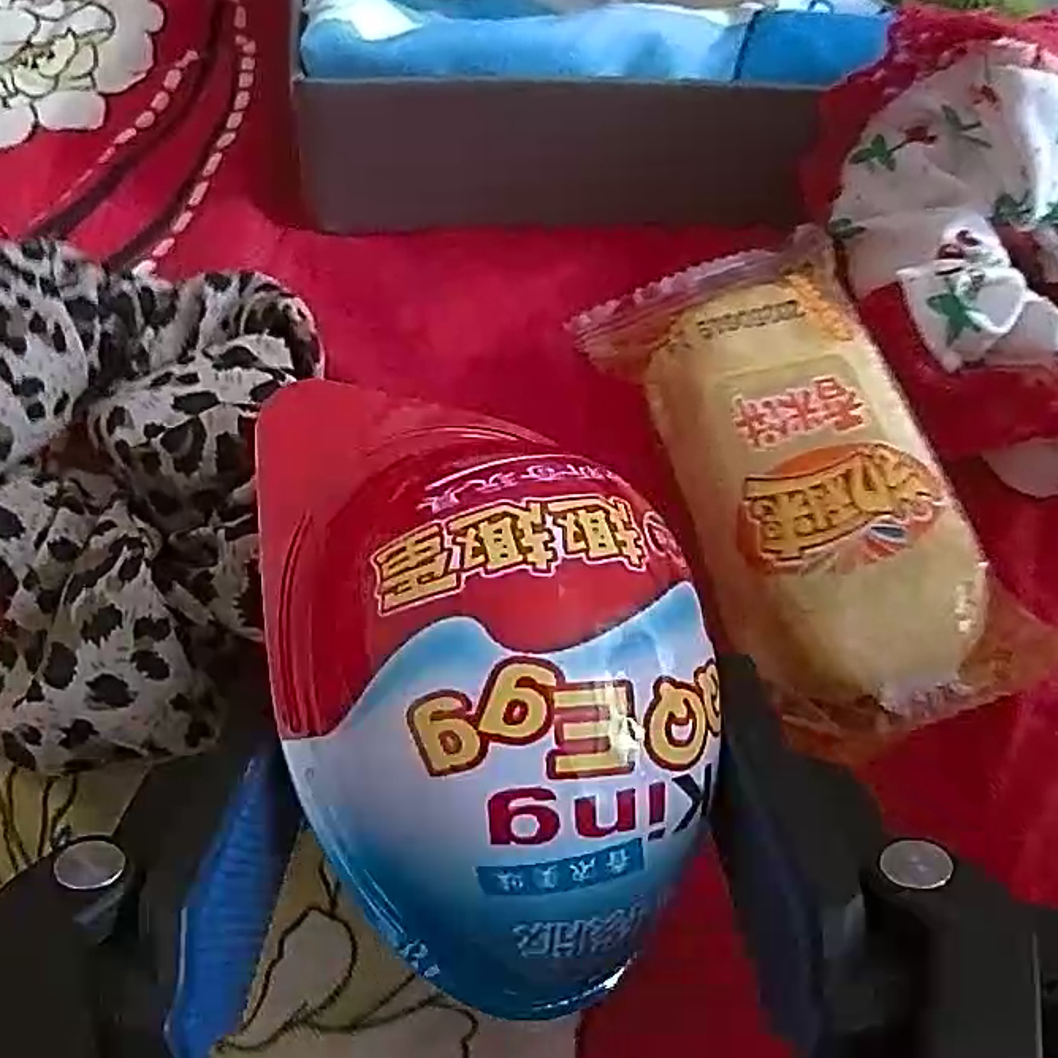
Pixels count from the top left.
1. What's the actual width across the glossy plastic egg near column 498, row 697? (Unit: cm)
Around 4.5 cm, I'd say.
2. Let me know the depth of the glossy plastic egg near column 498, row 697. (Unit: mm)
87 mm or so.
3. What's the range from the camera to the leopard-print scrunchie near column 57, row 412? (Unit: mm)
The leopard-print scrunchie near column 57, row 412 sits about 132 mm away.
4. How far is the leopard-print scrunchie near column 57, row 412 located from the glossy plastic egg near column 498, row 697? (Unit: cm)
8.3 cm or so.
